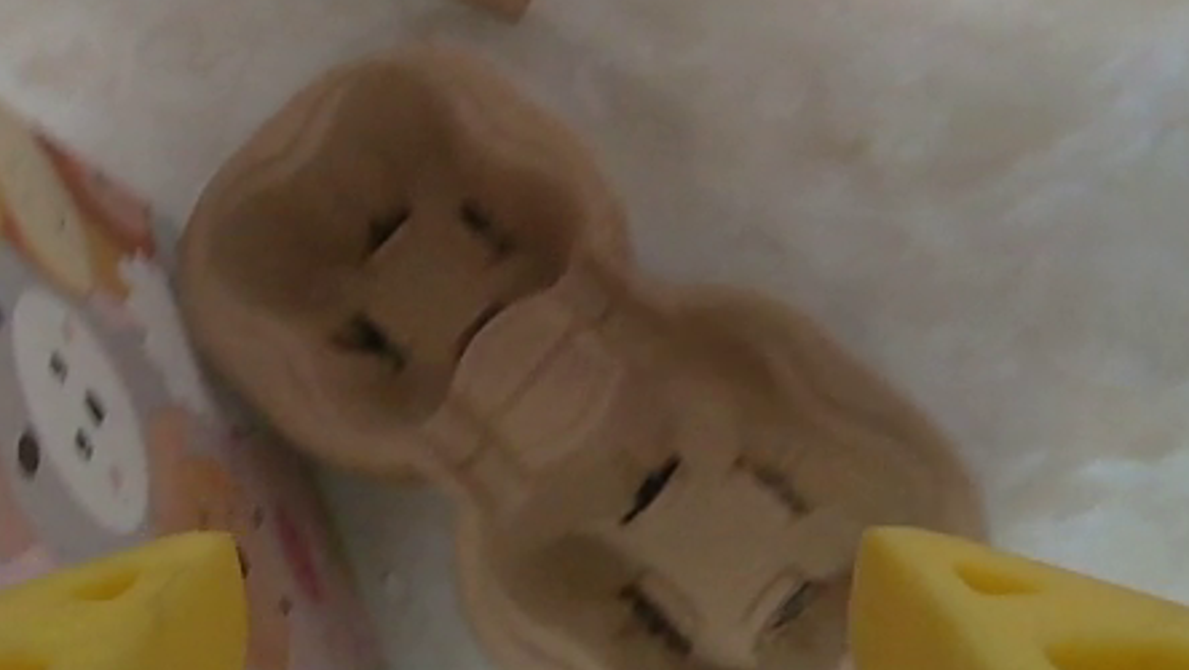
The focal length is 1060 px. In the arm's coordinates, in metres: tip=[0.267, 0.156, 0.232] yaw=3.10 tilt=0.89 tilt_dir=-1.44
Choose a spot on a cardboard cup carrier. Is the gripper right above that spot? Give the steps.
Cardboard cup carrier: at (569, 414)
Spot straight below the gripper: (696, 625)
Gap right in the image ≈ -0.025 m
Gap up in the image ≈ 0.045 m
Image right, in the arm's axes = (cos(yaw), sin(yaw)) = (cos(3.10), sin(3.10)) = (-0.999, 0.042)
Image up, in the arm's axes = (-sin(yaw), cos(yaw)) = (-0.042, -0.999)
Move = gap right * image right + gap up * image up = -0.025 * (-0.999, 0.042) + 0.045 * (-0.042, -0.999) = (0.023, -0.046) m
Target = tip + move = (0.267, 0.156) + (0.023, -0.046) = (0.290, 0.110) m
Length of the move = sqrt(0.023^2 + (-0.046)^2) = 0.051 m
Lined up (within 0.02 m)? 0.051 >= 0.02, so no
